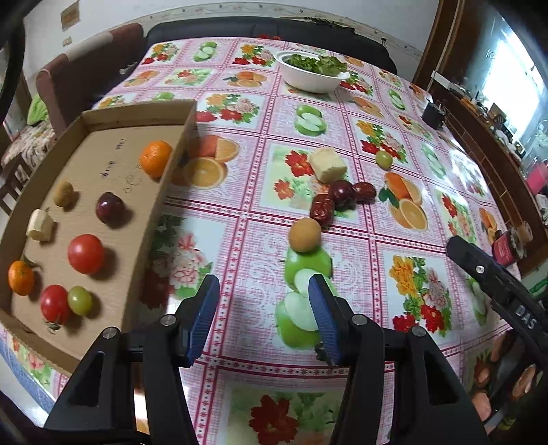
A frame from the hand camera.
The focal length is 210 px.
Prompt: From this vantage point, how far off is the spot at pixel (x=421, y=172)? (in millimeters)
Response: Approximately 256 millimeters

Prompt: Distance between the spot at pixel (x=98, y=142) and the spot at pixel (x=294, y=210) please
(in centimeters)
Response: Approximately 28.3 centimeters

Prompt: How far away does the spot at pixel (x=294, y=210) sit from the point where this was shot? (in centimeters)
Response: Approximately 19.3 centimeters

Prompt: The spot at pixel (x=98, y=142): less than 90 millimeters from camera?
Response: No

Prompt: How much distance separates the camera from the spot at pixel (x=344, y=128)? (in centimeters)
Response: Approximately 28.0 centimeters

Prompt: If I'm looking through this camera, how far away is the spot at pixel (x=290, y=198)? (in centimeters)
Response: Approximately 20.0 centimeters

